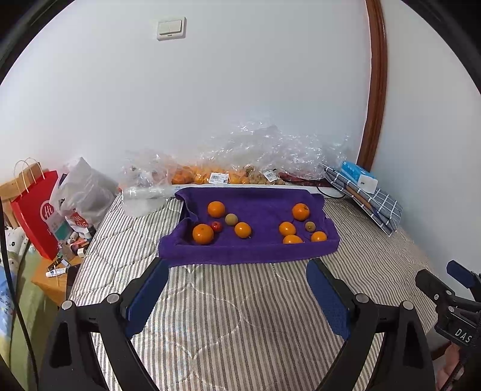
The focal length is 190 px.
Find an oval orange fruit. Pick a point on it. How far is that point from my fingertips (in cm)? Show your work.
Where the fingertips would meet: pixel (237, 256), depth ≈ 13.1 cm
Oval orange fruit: pixel (203, 234), depth ≈ 34.2 cm
Forward = object depth - fingertip depth = 34.2 - 13.1 = 21.1 cm
Right of the fingertips ≈ -6.5 cm
Down from the fingertips ≈ 1.4 cm
Distance = √(forward² + right² + down²) = √(21.1² + (-6.5)² + 1.4²) = 22.1 cm
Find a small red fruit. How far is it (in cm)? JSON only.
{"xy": [216, 226], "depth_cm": 37.8}
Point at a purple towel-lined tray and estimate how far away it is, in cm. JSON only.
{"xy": [263, 208], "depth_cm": 46.4}
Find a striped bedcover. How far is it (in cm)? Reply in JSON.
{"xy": [244, 326], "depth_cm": 22.8}
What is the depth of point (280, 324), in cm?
23.1
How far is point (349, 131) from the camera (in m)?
0.619
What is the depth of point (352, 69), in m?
0.464
